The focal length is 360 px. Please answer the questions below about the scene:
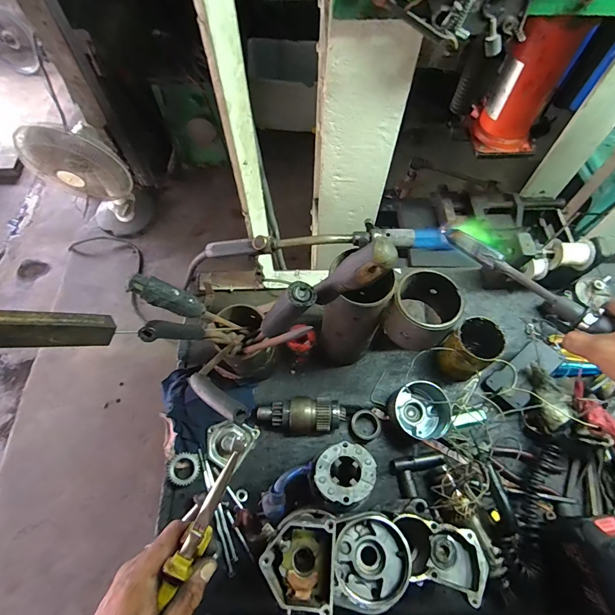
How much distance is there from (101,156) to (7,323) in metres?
1.742

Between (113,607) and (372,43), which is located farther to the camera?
(372,43)

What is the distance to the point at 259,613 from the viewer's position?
1.670 feet

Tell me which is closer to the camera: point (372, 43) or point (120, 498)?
point (372, 43)

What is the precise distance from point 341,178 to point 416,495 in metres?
0.571

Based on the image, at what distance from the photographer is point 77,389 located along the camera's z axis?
153.6 cm

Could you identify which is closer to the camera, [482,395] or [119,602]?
[119,602]

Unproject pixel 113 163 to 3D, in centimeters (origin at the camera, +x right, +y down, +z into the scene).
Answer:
(-95.4, -71.1, 179.8)

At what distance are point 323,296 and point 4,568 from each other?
1.632 m

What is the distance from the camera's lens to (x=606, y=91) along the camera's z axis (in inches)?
34.07

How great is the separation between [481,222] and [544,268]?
33.9 cm

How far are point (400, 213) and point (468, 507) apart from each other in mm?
792

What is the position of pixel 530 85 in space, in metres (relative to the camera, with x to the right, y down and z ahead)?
(0.405, -0.403, 0.654)

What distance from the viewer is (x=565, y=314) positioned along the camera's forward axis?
0.388m

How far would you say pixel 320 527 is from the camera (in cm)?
36.8

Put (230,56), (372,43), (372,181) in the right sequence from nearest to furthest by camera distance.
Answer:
(230,56), (372,43), (372,181)

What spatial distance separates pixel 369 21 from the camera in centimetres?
46.4

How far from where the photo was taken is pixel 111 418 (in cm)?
145.1

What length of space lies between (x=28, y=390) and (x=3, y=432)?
17.04 inches

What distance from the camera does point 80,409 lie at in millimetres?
1477

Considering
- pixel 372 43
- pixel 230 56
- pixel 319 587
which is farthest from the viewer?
pixel 372 43

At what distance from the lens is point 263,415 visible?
59.7cm

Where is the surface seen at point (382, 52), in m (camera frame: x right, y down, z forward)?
(0.103, -0.348, 0.494)
